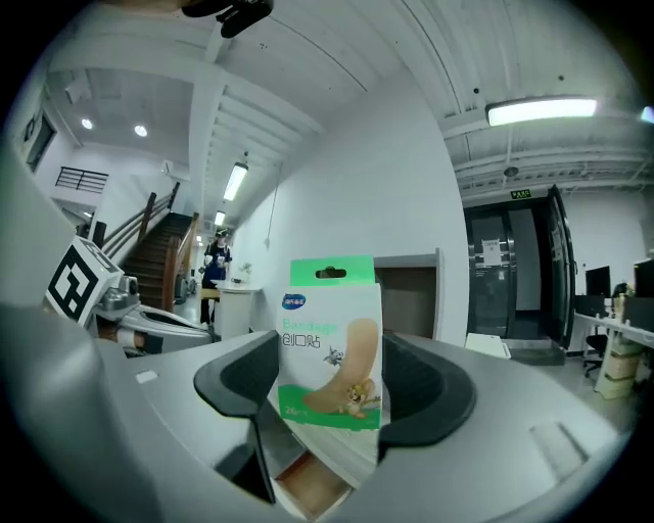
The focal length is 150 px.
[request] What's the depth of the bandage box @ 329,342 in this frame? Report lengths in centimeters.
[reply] The bandage box @ 329,342 has a depth from the camera of 8.5 centimeters.
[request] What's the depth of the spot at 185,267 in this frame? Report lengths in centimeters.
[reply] The spot at 185,267 has a depth from the camera of 298.1 centimeters.
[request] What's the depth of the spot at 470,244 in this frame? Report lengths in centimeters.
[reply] The spot at 470,244 has a depth from the camera of 213.1 centimeters.
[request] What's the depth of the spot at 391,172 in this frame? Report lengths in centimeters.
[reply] The spot at 391,172 has a depth from the camera of 71.7 centimeters.
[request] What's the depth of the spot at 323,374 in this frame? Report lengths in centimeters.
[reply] The spot at 323,374 has a depth from the camera of 8.4 centimeters.
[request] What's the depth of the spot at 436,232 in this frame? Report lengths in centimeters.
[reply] The spot at 436,232 has a depth from the camera of 53.6 centimeters.
